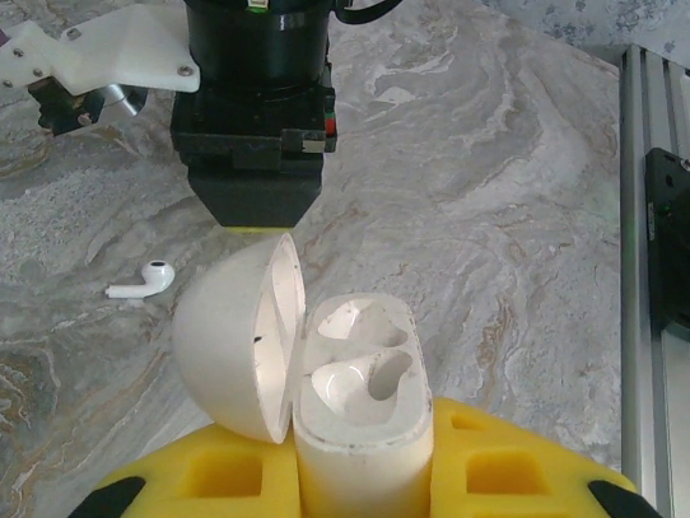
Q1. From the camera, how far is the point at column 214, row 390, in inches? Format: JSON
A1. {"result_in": 2.6}

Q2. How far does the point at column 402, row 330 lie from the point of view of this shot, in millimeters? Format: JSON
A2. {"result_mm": 88}

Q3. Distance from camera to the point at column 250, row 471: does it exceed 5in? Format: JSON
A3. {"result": false}

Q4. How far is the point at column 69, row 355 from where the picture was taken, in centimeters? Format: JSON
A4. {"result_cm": 22.9}

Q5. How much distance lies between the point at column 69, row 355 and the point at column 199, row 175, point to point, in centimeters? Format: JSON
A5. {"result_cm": 10.1}

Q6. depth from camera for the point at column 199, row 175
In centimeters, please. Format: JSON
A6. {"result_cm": 22.2}

